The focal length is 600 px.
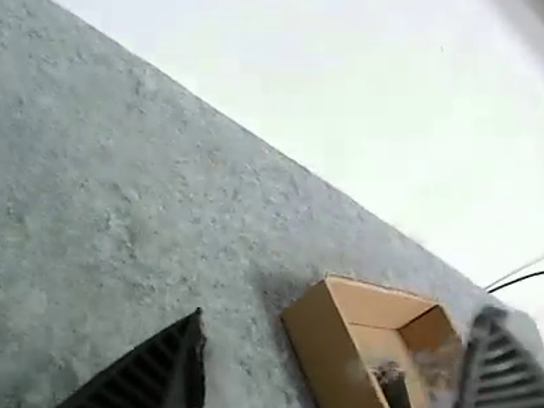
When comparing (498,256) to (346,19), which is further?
(498,256)

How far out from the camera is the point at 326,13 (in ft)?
1.522

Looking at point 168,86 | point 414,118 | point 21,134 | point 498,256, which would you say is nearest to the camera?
point 21,134

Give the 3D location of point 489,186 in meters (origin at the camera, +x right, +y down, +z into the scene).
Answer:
(0.224, -0.018, 0.634)

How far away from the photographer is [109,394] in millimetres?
100

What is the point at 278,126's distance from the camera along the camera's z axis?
52.6cm

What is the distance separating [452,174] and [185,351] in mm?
535

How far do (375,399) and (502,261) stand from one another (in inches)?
18.51

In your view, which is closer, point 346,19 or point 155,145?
point 155,145

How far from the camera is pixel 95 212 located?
307 millimetres

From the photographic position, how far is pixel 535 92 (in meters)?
0.562

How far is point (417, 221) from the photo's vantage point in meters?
0.648

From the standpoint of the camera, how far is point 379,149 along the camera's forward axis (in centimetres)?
56.6

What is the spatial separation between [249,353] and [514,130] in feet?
1.280

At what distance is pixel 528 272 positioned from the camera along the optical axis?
769mm

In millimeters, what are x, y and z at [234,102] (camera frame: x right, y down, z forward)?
(-31, -84, 501)

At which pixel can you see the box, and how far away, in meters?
(339,378), 0.329 meters

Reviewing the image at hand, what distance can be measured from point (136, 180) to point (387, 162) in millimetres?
297
